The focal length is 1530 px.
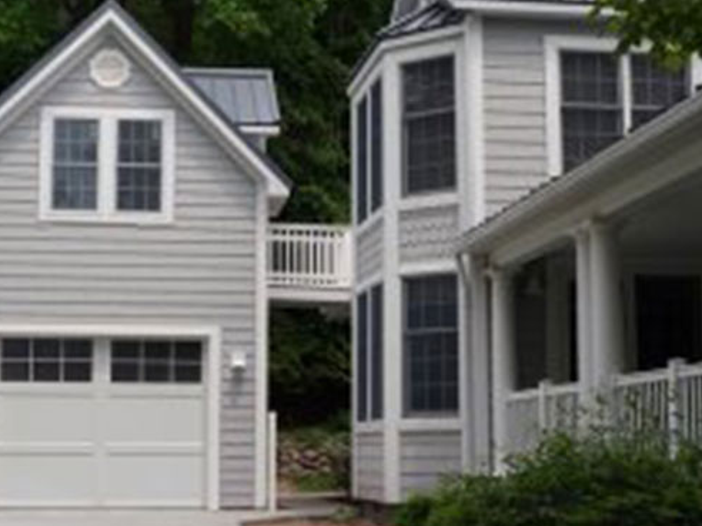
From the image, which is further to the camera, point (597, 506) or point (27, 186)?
point (27, 186)

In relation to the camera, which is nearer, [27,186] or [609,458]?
[609,458]

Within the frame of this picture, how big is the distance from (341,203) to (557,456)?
23.0 m

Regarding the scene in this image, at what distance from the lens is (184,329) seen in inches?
825

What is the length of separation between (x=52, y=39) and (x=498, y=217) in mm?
19366

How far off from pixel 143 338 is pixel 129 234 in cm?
145

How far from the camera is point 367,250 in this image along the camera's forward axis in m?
20.4

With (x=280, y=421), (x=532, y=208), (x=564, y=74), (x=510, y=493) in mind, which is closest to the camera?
(x=510, y=493)

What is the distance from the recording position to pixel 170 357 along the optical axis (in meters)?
21.1

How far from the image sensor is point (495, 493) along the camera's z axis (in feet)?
33.4

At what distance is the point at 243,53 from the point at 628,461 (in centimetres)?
2549

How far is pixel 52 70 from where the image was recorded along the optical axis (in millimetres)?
20859

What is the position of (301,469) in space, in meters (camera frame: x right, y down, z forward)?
(-0.87, 3.66, 27.13)

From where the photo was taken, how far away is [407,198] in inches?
748

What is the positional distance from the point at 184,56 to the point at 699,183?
24219 mm

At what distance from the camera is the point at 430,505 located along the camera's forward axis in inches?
529

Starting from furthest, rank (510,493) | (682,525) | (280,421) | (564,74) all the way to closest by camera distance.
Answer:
1. (280,421)
2. (564,74)
3. (510,493)
4. (682,525)

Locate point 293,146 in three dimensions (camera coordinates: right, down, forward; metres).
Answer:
(-1.25, -2.52, 32.92)

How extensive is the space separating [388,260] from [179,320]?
3476mm

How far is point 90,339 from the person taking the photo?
20899mm

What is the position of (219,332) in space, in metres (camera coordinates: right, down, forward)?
(-1.81, 0.96, 20.99)

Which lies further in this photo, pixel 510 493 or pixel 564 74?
pixel 564 74

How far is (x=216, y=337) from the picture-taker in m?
21.0
